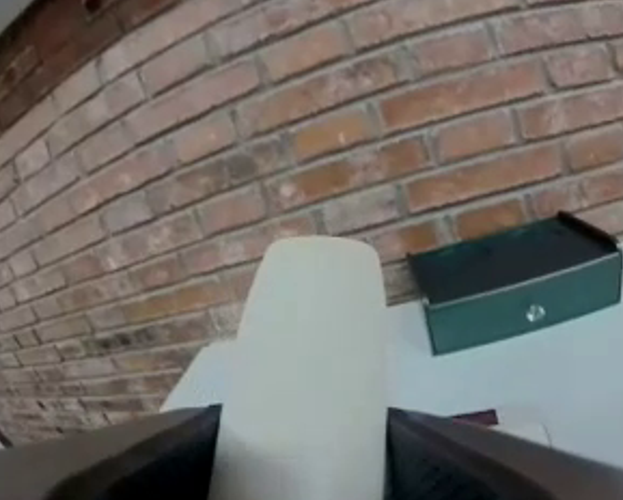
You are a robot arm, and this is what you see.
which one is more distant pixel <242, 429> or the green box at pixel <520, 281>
the green box at pixel <520, 281>

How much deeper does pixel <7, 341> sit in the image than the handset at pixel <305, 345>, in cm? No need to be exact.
64 cm

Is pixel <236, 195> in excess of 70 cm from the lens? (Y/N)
N

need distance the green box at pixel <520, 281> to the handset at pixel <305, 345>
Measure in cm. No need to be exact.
33 cm

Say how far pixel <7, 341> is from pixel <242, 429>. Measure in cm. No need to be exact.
112 cm

